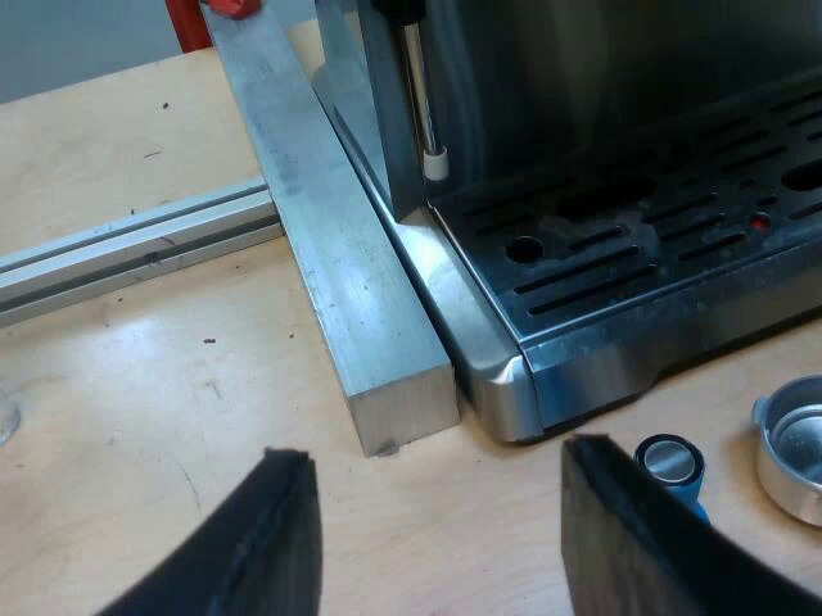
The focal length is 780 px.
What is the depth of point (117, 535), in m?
0.376
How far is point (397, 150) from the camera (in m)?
0.399
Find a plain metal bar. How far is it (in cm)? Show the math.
Position in the image: (337, 257)
Opposite edges: (285, 231), (369, 201)
Size in the image = sqrt((369 - 285)^2 + (231 - 201)^2) = 89 px
Real size: about 5.0 cm
Distance from the camera = focal length * real size / size in the image = 780 * 5.0 / 89 = 43.8 cm
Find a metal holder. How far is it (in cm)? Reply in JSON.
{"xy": [794, 449], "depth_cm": 34.7}
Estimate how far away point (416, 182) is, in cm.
41.6
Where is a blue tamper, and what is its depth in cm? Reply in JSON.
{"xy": [672, 462], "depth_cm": 29.2}
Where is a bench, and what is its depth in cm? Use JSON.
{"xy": [141, 385], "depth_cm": 43.7}
